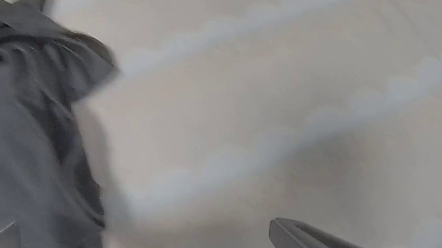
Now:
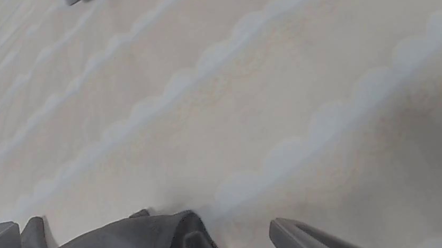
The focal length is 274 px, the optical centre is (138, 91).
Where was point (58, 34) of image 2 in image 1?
out of view
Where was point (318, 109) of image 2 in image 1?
out of view
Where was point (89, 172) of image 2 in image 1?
out of view
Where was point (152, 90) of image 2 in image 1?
out of view
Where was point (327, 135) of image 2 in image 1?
out of view
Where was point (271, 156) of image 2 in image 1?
out of view
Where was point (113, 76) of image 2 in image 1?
out of view
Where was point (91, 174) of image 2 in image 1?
out of view
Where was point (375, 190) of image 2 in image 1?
out of view
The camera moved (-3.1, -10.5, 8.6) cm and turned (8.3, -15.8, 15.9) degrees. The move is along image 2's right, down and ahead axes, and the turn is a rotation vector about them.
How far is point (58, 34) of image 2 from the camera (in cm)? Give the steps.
Same point in image 1: out of view, so can't triangulate
Depth by eye: about 31.2 cm
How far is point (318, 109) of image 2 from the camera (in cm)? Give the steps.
Same point in image 1: out of view, so can't triangulate
Depth by eye: about 12.2 cm
